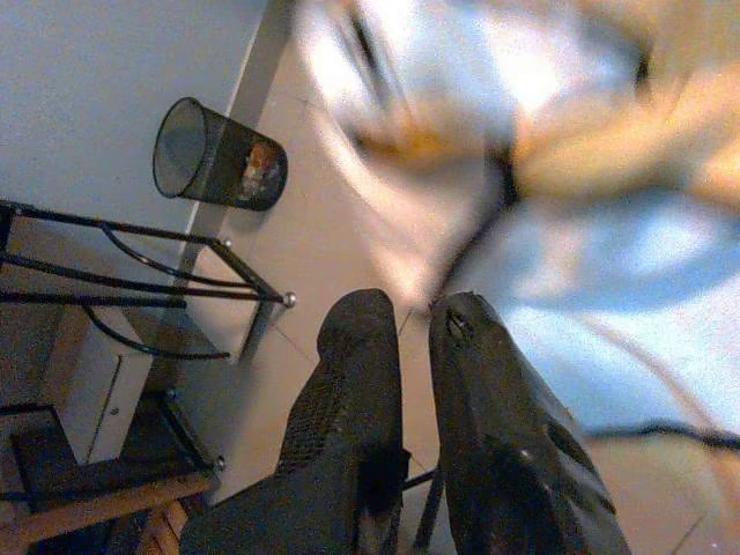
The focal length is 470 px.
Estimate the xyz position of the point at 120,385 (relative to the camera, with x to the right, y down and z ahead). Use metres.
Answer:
(-0.537, 0.226, 0.995)

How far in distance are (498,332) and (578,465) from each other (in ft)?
0.075

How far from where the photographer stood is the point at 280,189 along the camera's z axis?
3.558 feet

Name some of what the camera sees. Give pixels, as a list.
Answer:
- black mesh wastebasket [220,154]
- tiled floor [311,230]

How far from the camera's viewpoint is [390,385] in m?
0.068

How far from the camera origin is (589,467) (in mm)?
63

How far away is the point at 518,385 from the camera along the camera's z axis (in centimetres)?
6.6

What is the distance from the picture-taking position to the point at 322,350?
8.0 centimetres

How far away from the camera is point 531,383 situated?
6.7 cm

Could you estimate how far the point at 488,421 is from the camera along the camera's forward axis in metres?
0.062

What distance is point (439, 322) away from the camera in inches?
3.27

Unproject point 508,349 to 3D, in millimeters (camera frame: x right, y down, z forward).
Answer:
(21, 11, 72)
